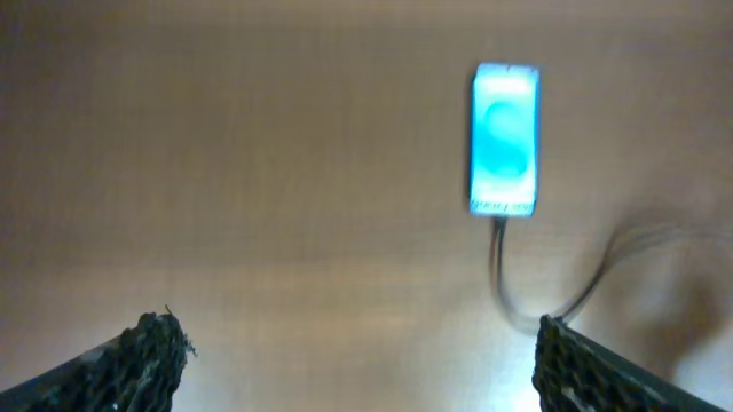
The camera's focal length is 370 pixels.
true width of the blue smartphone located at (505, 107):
76 mm.
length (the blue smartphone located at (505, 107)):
175 mm.
